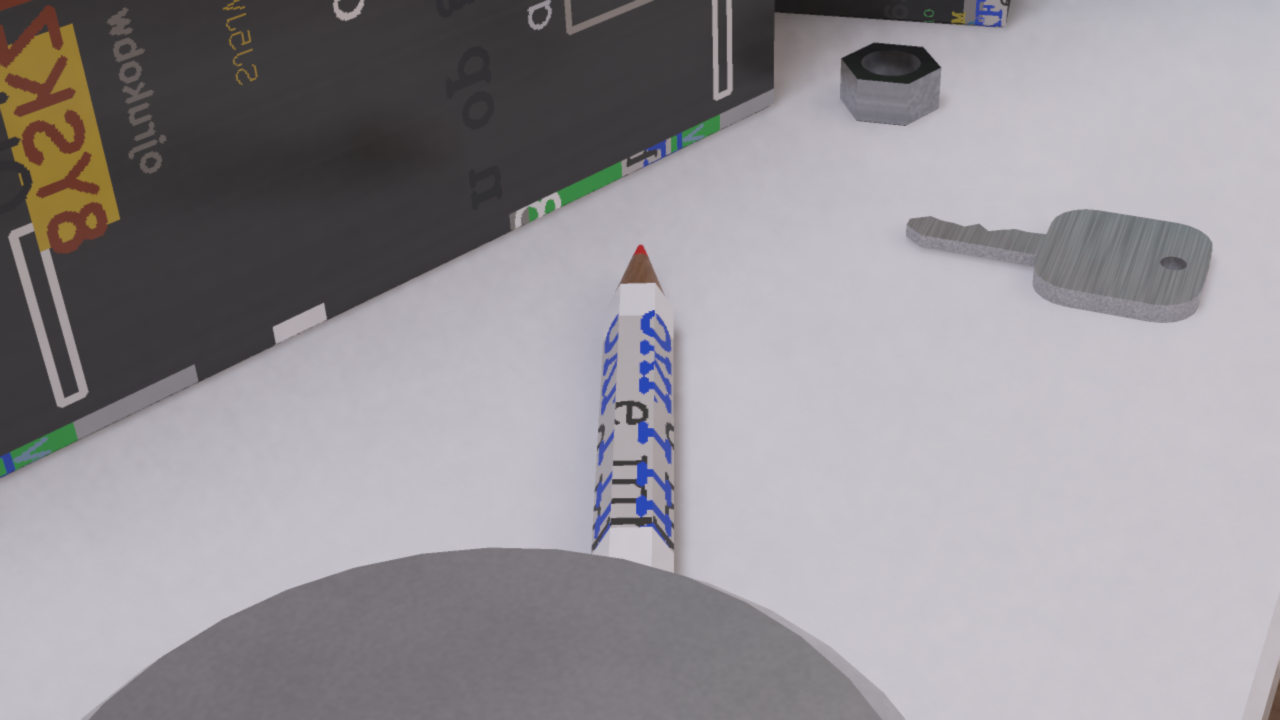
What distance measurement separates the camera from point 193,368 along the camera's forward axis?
0.25 meters

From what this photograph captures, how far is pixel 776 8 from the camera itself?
35.6cm

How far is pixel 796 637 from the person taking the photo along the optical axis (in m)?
0.16

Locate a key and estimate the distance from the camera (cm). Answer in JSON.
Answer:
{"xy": [1093, 260], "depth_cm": 26.8}

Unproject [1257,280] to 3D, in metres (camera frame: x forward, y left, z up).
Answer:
(0.268, -0.096, 0.012)

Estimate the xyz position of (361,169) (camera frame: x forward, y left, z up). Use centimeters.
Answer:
(26.0, 4.2, 2.9)

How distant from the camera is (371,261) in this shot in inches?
10.59

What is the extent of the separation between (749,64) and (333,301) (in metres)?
0.09

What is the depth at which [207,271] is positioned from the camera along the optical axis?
0.25 meters

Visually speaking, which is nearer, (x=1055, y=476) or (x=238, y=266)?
(x=1055, y=476)

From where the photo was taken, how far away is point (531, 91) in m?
0.28

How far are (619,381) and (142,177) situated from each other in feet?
0.23

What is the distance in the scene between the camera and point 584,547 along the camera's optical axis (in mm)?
223

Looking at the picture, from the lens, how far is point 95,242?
23.3cm

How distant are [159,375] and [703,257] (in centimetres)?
8.7

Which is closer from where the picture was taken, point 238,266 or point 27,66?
point 27,66

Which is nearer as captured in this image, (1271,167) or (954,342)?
(954,342)

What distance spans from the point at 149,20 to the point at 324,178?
39 mm
